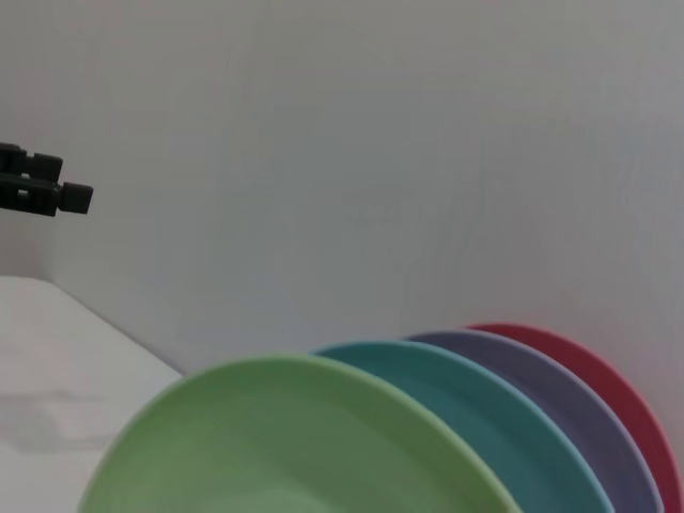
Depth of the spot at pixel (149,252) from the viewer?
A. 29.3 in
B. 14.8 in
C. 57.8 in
A

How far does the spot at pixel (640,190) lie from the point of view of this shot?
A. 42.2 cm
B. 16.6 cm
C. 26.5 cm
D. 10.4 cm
A

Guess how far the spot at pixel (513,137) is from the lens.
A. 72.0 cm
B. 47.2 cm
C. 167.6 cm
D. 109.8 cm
B

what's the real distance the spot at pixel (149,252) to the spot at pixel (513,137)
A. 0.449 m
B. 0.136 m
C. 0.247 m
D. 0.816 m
A

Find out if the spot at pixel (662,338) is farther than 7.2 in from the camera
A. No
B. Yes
B

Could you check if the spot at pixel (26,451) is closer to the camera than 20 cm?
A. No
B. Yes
A

